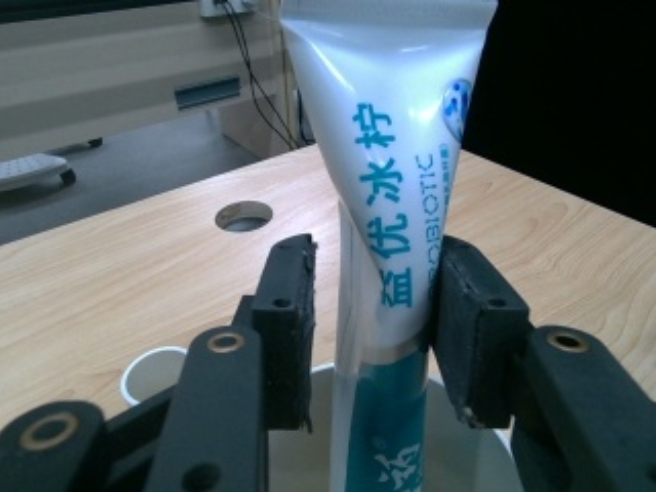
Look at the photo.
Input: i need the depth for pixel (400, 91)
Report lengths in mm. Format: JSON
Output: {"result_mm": 83}
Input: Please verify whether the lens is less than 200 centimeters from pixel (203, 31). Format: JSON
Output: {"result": true}
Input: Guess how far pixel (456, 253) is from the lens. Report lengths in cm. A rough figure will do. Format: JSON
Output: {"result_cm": 9}
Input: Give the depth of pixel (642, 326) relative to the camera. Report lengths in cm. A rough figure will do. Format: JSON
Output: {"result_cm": 27}
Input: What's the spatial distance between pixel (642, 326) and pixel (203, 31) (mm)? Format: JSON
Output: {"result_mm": 1348}
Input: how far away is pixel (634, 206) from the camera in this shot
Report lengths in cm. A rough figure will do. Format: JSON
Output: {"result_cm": 79}
